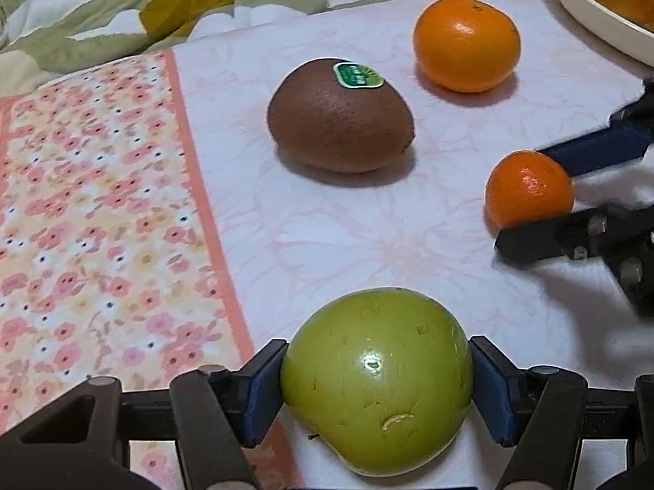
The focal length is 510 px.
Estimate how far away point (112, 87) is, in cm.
25.6
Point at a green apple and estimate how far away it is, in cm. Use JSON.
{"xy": [378, 372], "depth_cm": 12.1}
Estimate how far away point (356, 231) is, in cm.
20.8
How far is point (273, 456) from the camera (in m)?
0.152
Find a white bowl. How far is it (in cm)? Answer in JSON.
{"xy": [607, 25], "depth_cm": 28.8}
